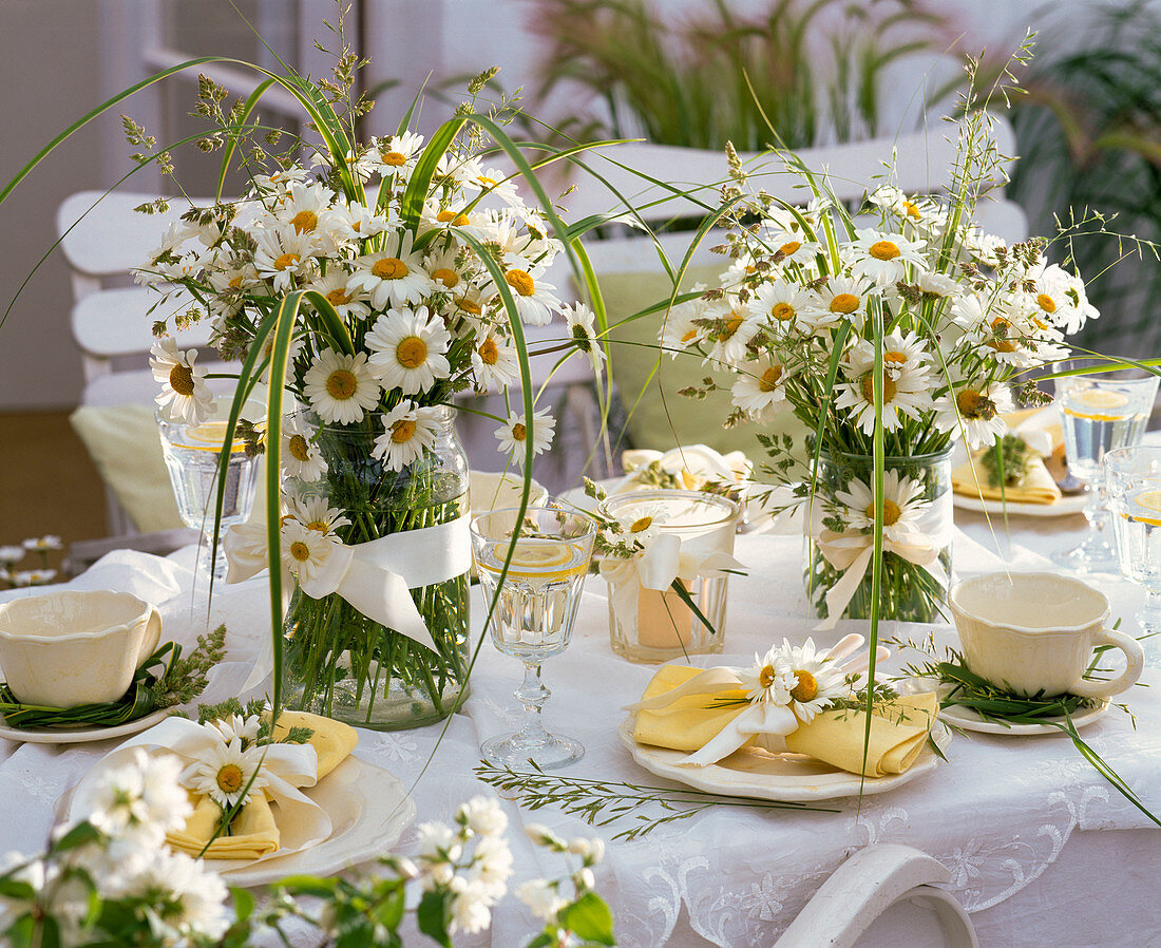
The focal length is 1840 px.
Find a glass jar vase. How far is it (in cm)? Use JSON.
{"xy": [360, 643], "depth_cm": 115.1}
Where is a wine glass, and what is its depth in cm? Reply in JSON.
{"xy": [532, 613], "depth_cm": 111.3}
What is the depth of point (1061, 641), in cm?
113.6
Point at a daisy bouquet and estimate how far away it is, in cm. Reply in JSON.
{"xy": [363, 376], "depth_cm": 109.6}
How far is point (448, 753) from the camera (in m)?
1.15
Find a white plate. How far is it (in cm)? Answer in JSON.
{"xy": [775, 773], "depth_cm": 109.7}
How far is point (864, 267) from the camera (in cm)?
118.4
